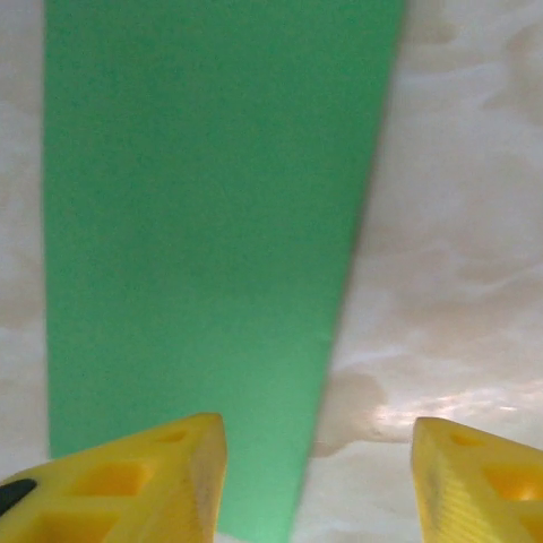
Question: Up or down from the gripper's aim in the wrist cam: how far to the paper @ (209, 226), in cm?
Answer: up 2.8

